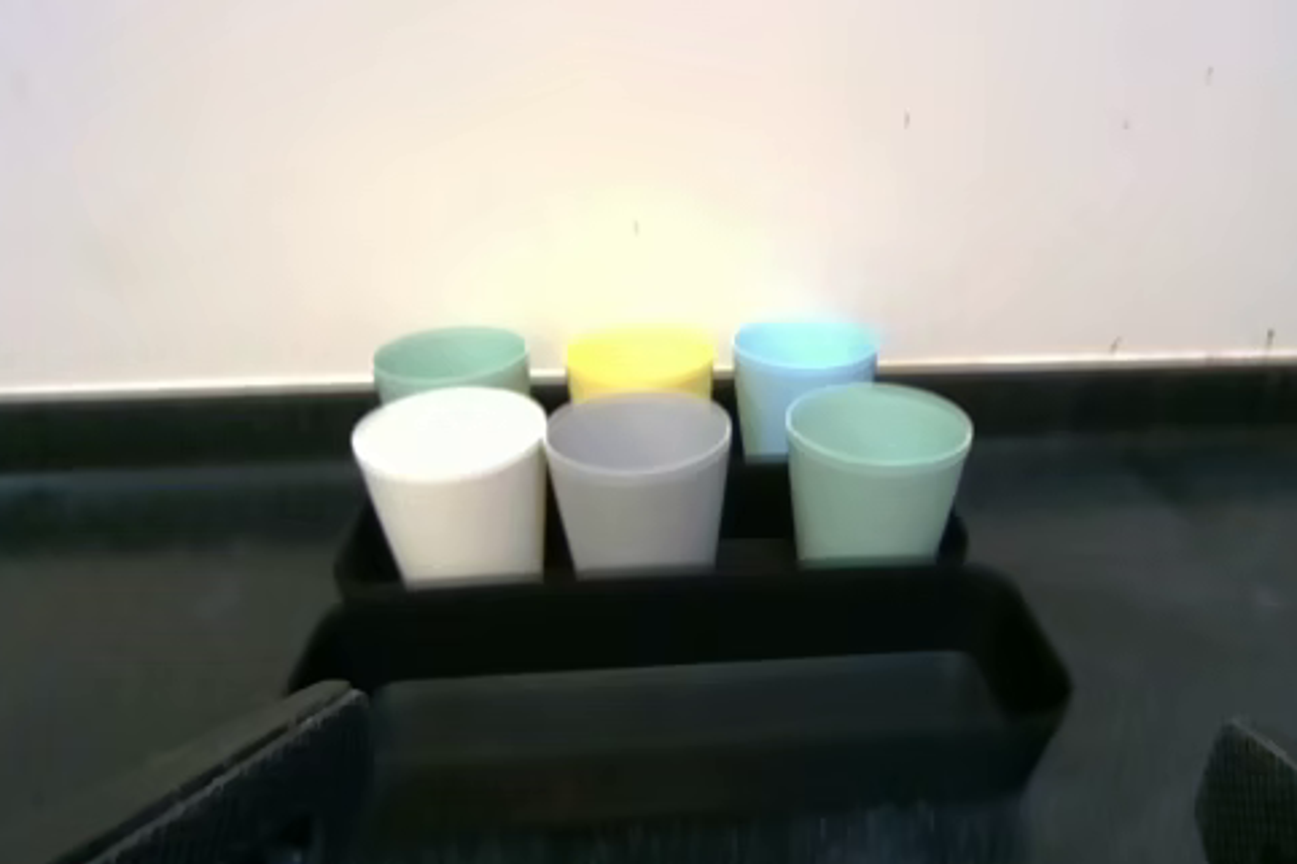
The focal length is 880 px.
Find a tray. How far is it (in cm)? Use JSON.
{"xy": [824, 687], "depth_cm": 35.0}
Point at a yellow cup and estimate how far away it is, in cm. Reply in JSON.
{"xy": [668, 367], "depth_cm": 43.5}
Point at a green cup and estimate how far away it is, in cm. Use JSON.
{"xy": [878, 434], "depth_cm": 38.7}
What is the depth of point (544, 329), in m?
0.484
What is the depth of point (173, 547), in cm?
43.4
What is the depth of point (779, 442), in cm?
43.0
